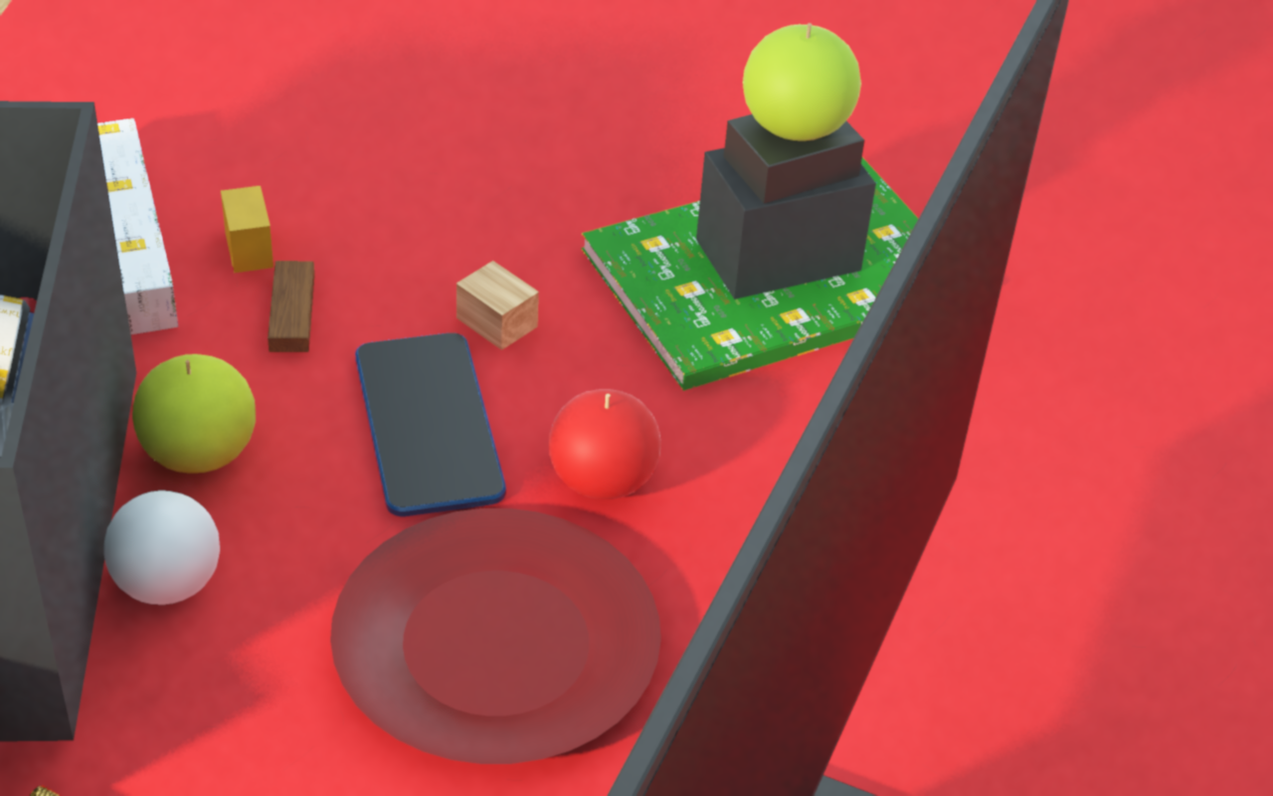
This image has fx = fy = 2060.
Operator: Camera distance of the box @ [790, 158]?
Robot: 1.37 metres
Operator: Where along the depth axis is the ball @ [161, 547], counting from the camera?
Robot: 1.18 metres
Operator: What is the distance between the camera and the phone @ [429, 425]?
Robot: 1.34 metres
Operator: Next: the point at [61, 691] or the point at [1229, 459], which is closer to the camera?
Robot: The point at [61, 691]
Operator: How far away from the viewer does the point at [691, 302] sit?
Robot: 1.43 metres
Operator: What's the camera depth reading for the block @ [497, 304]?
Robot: 1.39 metres
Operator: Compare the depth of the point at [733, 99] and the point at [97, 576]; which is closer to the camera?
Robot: The point at [97, 576]
